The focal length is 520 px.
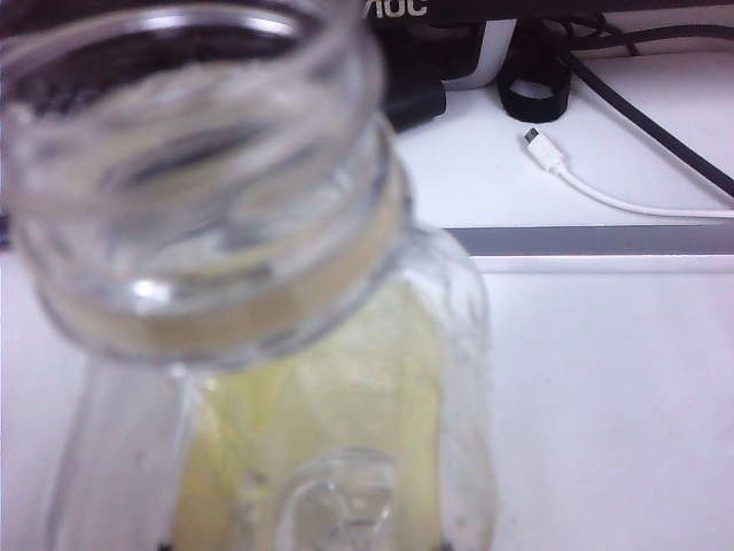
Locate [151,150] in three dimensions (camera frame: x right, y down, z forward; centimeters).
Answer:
(-10.5, -5.8, 24.8)

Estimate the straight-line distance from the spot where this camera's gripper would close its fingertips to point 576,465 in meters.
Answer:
0.11

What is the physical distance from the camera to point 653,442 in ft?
0.56

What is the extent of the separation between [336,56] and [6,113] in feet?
0.53

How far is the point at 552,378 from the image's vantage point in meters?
0.18

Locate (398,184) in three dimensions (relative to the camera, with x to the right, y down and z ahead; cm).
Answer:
(1.2, -4.1, 24.0)

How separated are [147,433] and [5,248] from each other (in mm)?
127

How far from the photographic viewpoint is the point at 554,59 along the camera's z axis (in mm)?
269

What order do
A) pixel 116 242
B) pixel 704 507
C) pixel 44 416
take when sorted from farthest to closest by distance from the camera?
pixel 116 242 > pixel 44 416 > pixel 704 507

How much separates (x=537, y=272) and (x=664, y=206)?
63mm

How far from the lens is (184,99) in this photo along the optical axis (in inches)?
9.98

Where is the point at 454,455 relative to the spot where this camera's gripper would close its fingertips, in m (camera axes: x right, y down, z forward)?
(0.035, 0.021, 0.073)

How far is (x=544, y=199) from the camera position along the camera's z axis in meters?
0.23

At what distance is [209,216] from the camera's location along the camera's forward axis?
9.20 inches

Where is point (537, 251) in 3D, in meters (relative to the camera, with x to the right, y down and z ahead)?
(0.067, -0.009, 0.214)

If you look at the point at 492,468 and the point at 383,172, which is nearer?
the point at 492,468

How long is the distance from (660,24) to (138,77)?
0.894ft

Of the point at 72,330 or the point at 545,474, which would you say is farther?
the point at 72,330

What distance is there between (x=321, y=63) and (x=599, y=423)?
204mm

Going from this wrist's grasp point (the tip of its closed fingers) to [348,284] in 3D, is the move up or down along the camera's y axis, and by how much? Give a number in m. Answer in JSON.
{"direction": "up", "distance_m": 0.033}

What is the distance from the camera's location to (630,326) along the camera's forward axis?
0.19 meters

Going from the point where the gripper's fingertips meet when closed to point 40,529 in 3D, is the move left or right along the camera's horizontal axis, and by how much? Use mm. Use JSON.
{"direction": "left", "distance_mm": 100}

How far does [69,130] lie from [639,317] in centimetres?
26.4

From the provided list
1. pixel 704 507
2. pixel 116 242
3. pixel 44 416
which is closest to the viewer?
pixel 704 507

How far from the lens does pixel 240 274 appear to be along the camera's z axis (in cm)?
21.5

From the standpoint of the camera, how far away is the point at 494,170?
24.0cm
